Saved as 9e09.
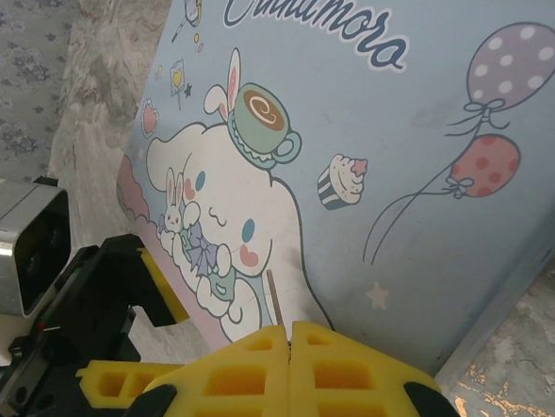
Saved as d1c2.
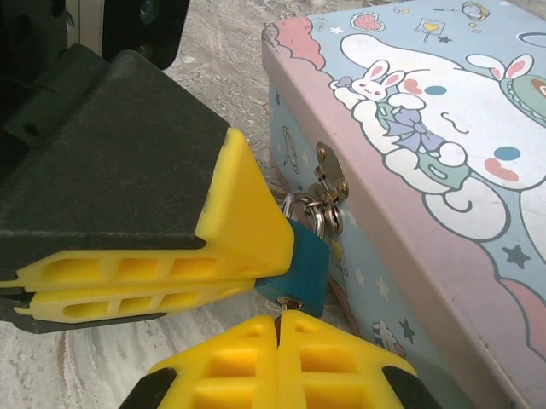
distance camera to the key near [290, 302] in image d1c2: 4.2 in.
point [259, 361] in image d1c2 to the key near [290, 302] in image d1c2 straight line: 1.6 in.
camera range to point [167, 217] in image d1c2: 2.5 in.
